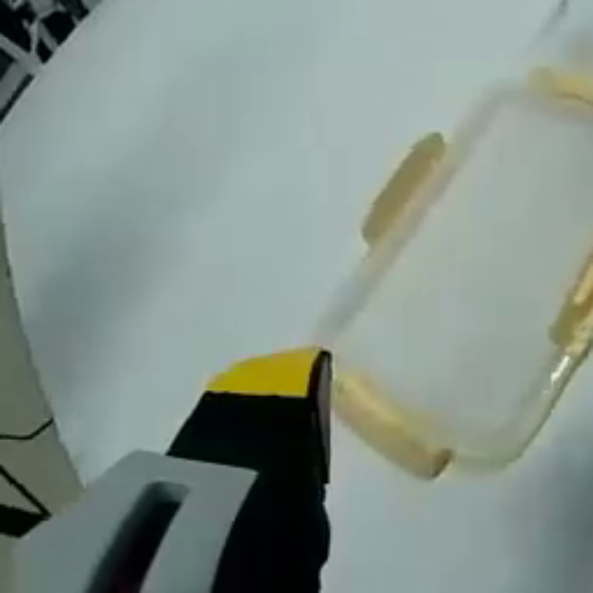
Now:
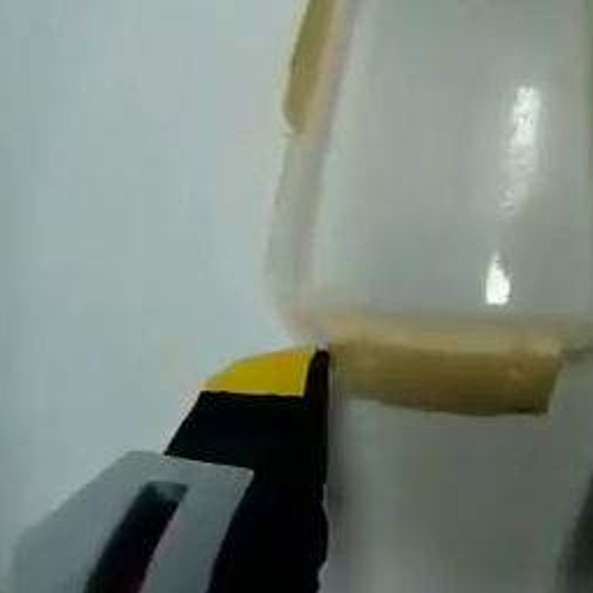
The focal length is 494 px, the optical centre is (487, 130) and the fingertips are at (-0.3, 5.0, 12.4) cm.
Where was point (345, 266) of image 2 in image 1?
[371, 341]
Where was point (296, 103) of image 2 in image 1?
[374, 229]
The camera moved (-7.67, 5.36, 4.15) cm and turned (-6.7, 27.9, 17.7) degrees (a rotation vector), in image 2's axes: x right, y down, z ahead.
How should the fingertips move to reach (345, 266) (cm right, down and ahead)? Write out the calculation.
Match in image 1: (371, 341)
Lens distortion: noticeable, but triangulation still works here
Corrected for the turn = (371, 341) rotated by (6.7, -27.9, -17.7) degrees = (162, 386)
Parallax in x = 162 − 345 = -183 px
Pixels from centre = 162 − 487 = -325 px
Depth = (focal length × move right − pixels from centre × move ahead) ÷ parallax = (494 × (-7.67) − (-325) × 4.15) ÷ (-183) = (-3788.98 − (-1348.75)) ÷ (-183) = -2440.23 ÷ (-183) = 13.3 cm
Right of the camera ≈ -4.0 cm
Down from the camera ≈ 3.9 cm
Offset = (right, down, depth) − fingertips = (-4.0, 3.9, 13.3) − (-0.3, 5.0, 12.4) = (-3.7, -1.1, 0.9) cm
Would the fingertips close on that exact spot? maybe
